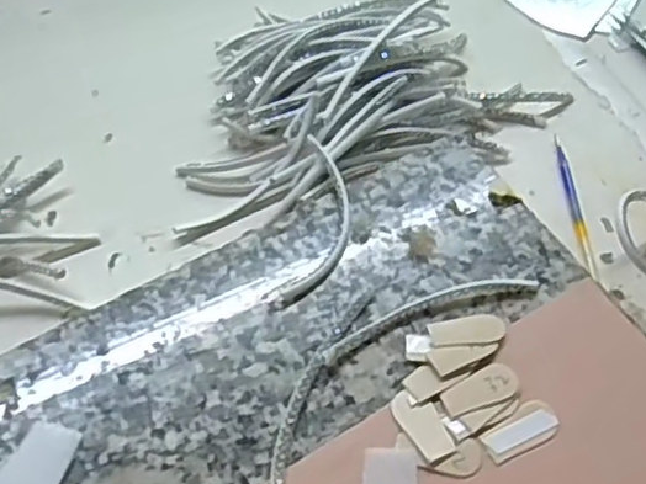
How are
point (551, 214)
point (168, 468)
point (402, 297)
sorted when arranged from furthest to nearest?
1. point (551, 214)
2. point (402, 297)
3. point (168, 468)

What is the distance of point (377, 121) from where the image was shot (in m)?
0.485

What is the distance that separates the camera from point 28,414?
1.256ft

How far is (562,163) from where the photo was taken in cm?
49.1

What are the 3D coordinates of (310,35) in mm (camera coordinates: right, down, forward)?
(-7, -129, 509)

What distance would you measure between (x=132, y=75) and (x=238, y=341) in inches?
8.82

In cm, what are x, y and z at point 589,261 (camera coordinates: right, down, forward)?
(15.2, 1.1, 45.1)

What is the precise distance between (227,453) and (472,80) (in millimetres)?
295

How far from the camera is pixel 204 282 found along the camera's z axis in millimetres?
421

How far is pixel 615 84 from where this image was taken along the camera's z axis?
532 mm

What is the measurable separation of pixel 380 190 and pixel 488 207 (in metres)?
0.061

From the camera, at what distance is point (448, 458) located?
0.365m

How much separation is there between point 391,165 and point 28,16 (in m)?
0.281

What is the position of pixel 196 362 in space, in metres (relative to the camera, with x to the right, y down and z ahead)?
(-0.059, 0.057, 0.396)

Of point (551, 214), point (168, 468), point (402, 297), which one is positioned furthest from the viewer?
point (551, 214)

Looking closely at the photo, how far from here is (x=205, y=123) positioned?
0.512 metres

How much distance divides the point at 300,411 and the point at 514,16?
0.335 meters

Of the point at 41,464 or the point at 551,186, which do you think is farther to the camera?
the point at 551,186

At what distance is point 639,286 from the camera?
0.442 meters

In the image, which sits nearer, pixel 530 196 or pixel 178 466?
pixel 178 466

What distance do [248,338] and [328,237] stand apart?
2.78 inches

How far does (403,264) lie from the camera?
0.426 m
